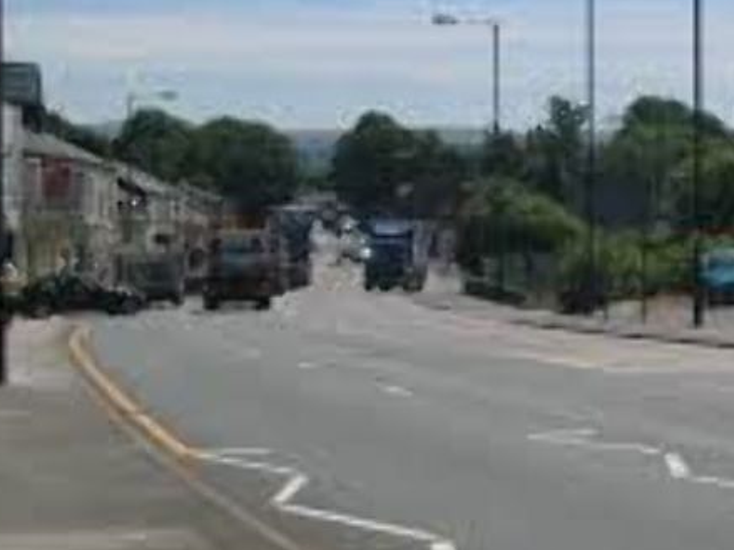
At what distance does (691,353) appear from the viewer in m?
47.5

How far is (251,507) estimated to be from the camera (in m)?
19.1

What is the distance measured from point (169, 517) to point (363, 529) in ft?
4.46

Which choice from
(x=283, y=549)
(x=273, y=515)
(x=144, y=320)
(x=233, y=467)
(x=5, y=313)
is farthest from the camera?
(x=144, y=320)

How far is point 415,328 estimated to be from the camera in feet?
216

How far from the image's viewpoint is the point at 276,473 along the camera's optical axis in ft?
72.6

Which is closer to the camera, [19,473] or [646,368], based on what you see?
[19,473]

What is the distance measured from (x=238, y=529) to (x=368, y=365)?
2550cm

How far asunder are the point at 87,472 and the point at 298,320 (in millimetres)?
52856

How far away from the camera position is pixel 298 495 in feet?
66.0

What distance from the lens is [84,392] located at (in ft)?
112

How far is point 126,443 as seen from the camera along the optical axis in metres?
24.9

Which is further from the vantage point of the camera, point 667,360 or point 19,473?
point 667,360

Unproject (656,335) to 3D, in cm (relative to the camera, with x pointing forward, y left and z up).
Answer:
(5769, -653, -136)

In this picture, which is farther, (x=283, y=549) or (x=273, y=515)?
(x=273, y=515)

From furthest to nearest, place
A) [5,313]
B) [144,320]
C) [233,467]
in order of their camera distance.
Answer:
[144,320]
[5,313]
[233,467]

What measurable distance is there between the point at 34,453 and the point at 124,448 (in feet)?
3.36

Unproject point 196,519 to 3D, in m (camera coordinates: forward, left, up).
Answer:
(17.67, 1.17, -1.67)

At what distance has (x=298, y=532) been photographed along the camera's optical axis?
57.5 ft

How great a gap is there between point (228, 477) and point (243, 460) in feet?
5.85

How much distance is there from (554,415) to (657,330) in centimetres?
3251

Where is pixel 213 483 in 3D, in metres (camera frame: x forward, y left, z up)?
(21.10, 1.26, -1.71)

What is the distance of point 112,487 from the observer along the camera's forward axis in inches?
797
